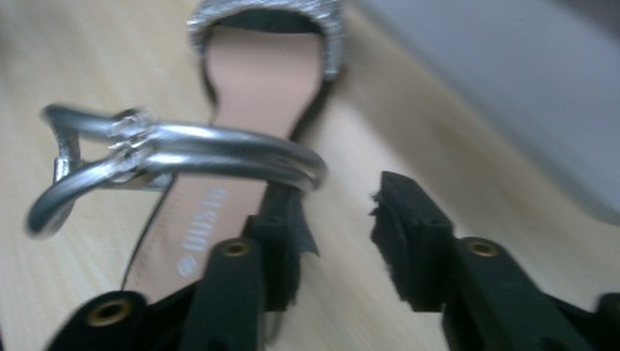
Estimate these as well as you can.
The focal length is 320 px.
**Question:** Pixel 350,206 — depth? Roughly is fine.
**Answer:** 7in

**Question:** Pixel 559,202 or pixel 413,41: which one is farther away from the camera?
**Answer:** pixel 413,41

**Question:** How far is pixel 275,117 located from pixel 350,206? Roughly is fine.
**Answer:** 3in

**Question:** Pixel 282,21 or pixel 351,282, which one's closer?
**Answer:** pixel 351,282

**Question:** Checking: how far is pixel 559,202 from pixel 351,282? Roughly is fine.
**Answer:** 4in

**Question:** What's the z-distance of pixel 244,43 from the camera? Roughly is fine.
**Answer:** 8in

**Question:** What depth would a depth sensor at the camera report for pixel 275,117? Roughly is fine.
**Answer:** 8in

